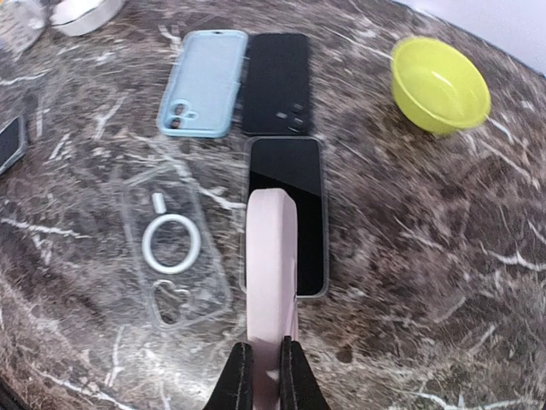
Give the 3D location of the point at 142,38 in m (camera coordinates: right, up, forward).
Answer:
(-0.170, 0.233, 0.339)

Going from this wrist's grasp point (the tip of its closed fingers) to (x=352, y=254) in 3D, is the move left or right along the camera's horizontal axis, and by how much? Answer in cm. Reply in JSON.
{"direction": "right", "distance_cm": 7.7}

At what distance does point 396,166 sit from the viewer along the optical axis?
0.873 ft

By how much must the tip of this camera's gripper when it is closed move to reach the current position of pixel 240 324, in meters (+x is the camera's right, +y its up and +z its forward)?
(-0.022, -0.050, 0.144)

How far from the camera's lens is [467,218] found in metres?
0.248

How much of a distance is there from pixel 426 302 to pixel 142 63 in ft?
1.379

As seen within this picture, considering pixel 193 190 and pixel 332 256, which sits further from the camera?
pixel 193 190

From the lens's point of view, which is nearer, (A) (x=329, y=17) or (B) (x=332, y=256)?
(B) (x=332, y=256)

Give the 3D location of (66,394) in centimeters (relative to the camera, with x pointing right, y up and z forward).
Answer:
(-21.5, -20.5, 22.1)

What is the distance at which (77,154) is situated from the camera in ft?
0.969

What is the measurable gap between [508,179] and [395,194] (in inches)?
6.22

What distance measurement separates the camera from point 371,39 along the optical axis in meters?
0.313

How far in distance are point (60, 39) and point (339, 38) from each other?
0.462 meters

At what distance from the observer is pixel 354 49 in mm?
310

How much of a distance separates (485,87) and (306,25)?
229 mm

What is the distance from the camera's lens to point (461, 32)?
1.043 feet

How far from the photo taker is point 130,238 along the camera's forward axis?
26.3 centimetres

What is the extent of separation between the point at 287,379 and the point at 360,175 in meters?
0.228

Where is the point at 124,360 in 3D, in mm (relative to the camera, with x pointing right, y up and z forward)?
(-135, -149, 232)

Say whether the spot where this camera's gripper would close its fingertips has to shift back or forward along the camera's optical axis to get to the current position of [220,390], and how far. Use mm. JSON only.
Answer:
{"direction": "back", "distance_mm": 30}

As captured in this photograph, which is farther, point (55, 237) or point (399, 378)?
point (55, 237)

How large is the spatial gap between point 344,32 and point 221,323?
0.360 metres

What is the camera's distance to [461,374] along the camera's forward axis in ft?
0.678

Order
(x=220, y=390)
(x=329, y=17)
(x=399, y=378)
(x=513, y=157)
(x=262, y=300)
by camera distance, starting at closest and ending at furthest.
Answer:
1. (x=220, y=390)
2. (x=262, y=300)
3. (x=399, y=378)
4. (x=513, y=157)
5. (x=329, y=17)

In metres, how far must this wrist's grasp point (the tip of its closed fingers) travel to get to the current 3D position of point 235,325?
0.155

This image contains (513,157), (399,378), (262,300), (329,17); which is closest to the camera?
(262,300)

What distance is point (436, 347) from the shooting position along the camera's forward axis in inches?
8.57
